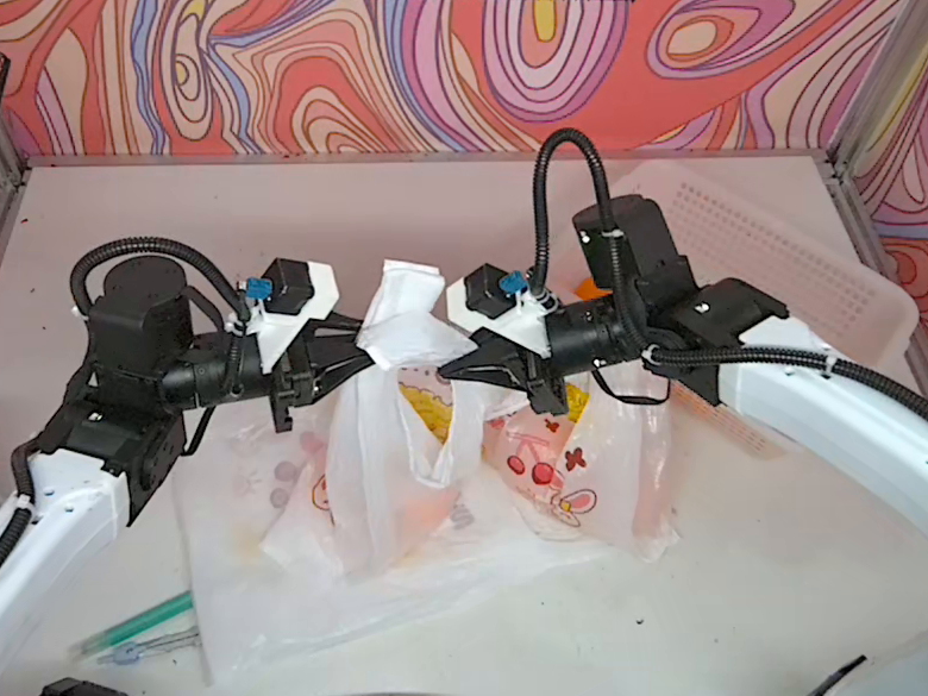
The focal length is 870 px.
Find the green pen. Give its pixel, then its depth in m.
(171, 620), 0.834 m
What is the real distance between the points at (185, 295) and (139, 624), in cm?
40.2
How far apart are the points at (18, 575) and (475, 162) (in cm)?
89.1
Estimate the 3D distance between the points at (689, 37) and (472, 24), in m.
0.28
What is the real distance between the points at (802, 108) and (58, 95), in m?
1.02
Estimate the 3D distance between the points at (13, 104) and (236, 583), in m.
0.72
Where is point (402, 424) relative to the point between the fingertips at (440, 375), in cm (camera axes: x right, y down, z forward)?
-3.3, 4.1, -0.8
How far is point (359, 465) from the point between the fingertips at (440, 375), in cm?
10.6
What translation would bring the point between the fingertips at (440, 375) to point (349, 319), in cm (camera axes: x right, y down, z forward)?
-7.7, -5.4, -6.4
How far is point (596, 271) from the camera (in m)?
0.67
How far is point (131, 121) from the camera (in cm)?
122.2
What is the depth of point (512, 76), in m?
1.17
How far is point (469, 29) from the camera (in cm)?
111.6
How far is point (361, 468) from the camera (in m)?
0.76
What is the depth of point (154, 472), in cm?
59.0
